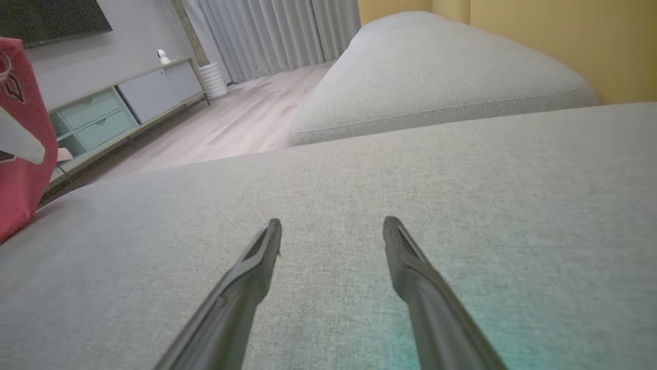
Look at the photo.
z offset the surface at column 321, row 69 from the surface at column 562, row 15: 8.0 ft
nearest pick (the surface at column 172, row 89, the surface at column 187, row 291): the surface at column 187, row 291
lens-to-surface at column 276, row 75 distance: 11.0 ft
